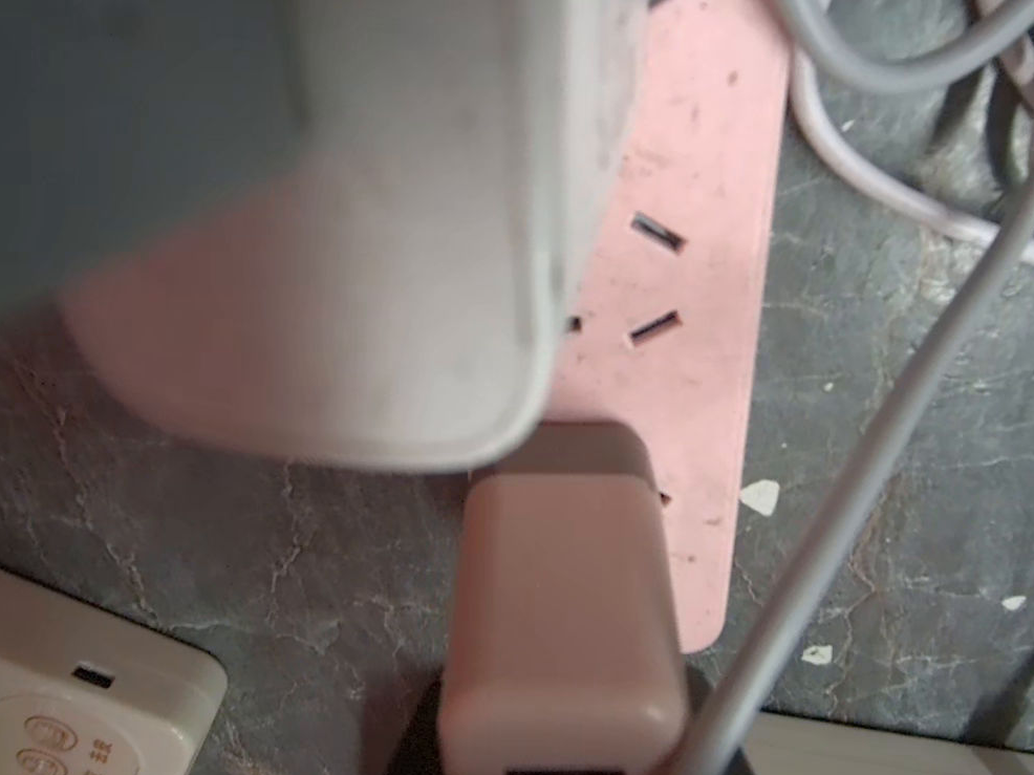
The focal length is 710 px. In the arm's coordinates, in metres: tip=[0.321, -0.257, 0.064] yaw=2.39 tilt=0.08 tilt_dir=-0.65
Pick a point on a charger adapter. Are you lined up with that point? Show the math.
Charger adapter: pixel (557, 587)
Spot straight below the gripper: (561, 706)
Offset right in the image ~ 0.000 m
Offset up in the image ~ 0.025 m
Image right, in the arm's axes = (cos(yaw), sin(yaw)) = (cos(2.39), sin(2.39)) = (-0.731, 0.683)
Image up, in the arm's axes = (-sin(yaw), cos(yaw)) = (-0.683, -0.731)
Move = offset right * image right + offset up * image up = 0.000 * (-0.731, 0.683) + 0.025 * (-0.683, -0.731) = (-0.017, -0.018) m
Target = tip + move = (0.321, -0.257) + (-0.017, -0.018) = (0.304, -0.275) m
Distance to move = sqrt((-0.017)**2 + (-0.018)**2) = 0.025 m
Lined up (within 0.02 m)? 0.025 >= 0.02, so no
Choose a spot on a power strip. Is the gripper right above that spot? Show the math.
Power strip: pixel (694, 228)
Spot straight below the gripper: (561, 706)
Offset right in the image ~ 0.016 m
Offset up in the image ~ 0.055 m
Image right, in the arm's axes = (cos(yaw), sin(yaw)) = (cos(2.39), sin(2.39)) = (-0.731, 0.683)
Image up, in the arm's axes = (-sin(yaw), cos(yaw)) = (-0.683, -0.731)
Move = offset right * image right + offset up * image up = 0.016 * (-0.731, 0.683) + 0.055 * (-0.683, -0.731) = (-0.049, -0.029) m
Target = tip + move = (0.321, -0.257) + (-0.049, -0.029) = (0.272, -0.286) m
Distance to move = sqrt((-0.049)**2 + (-0.029)**2) = 0.057 m
Lined up (within 0.02 m)? 0.057 >= 0.02, so no
